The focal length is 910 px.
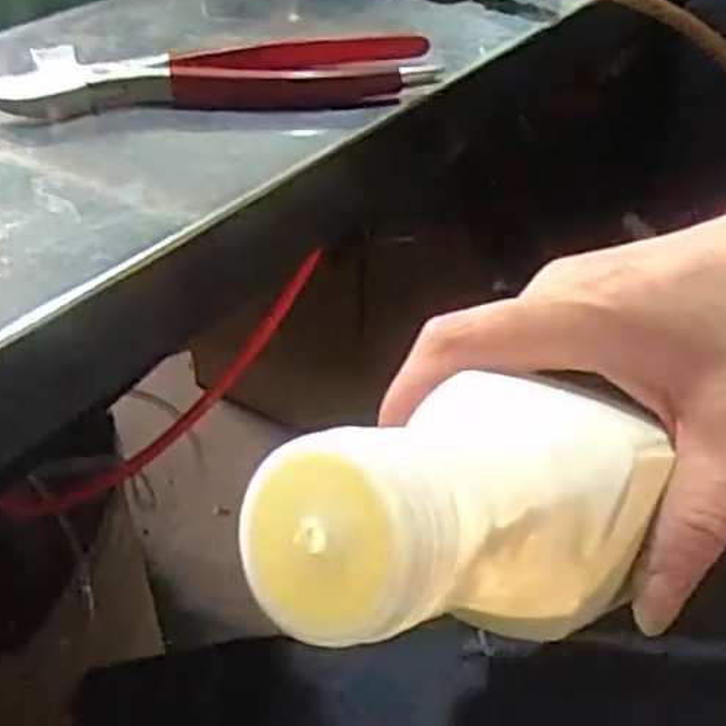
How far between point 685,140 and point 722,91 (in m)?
0.036

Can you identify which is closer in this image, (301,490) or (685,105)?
(301,490)

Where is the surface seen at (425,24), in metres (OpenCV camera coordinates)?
(0.034, -0.183, 0.485)

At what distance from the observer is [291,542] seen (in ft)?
0.561

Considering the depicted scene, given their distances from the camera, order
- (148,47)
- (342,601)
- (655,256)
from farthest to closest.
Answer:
(148,47) → (655,256) → (342,601)

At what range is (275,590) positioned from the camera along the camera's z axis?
6.78 inches

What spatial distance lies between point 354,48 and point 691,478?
10.07 inches

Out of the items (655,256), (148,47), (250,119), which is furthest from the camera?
(148,47)

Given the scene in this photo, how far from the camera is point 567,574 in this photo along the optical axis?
214 millimetres

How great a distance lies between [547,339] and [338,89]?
0.185 m

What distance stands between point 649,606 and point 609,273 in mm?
91

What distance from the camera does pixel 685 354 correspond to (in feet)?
0.817

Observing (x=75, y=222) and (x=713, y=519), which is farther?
(x=75, y=222)

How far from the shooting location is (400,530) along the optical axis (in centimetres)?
16.6

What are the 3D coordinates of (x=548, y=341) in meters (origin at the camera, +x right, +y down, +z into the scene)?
(0.051, -0.006, 0.249)

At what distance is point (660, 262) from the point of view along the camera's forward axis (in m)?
0.261

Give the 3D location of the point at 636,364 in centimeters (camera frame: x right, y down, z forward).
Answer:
(7.5, 0.0, 25.0)

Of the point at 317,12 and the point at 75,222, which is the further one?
the point at 317,12

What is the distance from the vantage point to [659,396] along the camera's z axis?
0.251 m

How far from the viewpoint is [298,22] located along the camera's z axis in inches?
19.15

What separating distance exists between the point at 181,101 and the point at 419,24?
16.8 cm

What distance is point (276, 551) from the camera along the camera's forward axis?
0.565 feet

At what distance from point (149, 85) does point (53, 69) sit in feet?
0.142
